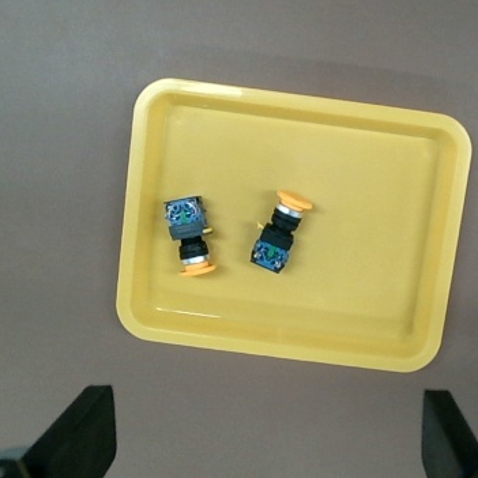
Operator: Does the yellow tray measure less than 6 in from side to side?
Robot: no
